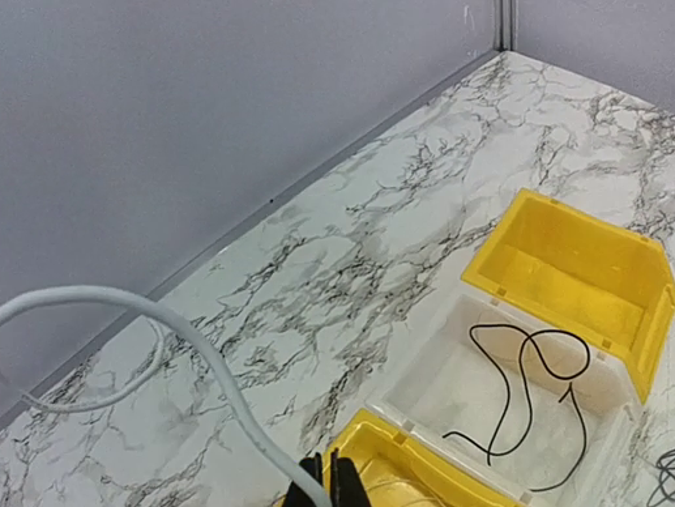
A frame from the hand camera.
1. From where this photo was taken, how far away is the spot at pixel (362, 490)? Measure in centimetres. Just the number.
7.7
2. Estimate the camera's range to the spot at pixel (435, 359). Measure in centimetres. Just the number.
33.6
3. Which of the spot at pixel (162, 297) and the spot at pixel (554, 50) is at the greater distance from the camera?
spot at pixel (554, 50)
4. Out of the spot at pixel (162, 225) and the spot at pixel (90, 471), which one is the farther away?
spot at pixel (162, 225)
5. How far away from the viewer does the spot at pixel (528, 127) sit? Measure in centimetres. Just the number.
54.9
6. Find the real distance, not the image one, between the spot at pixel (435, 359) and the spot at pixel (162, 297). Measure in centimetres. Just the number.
32.0
